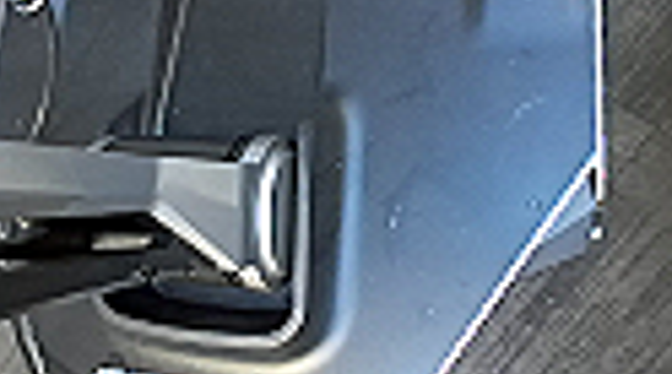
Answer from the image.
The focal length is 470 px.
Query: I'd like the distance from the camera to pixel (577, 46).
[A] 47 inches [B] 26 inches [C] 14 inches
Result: [C] 14 inches
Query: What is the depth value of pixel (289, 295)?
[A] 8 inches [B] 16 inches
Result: [B] 16 inches
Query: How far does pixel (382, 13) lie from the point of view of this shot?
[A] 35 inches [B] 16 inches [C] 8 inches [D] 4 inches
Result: [B] 16 inches
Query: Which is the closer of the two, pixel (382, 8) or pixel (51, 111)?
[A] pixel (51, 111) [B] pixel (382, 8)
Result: [B] pixel (382, 8)
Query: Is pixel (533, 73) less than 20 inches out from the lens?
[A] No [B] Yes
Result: [B] Yes
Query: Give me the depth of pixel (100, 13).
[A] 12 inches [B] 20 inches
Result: [B] 20 inches
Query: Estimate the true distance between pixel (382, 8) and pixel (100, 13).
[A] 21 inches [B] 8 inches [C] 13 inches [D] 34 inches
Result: [C] 13 inches
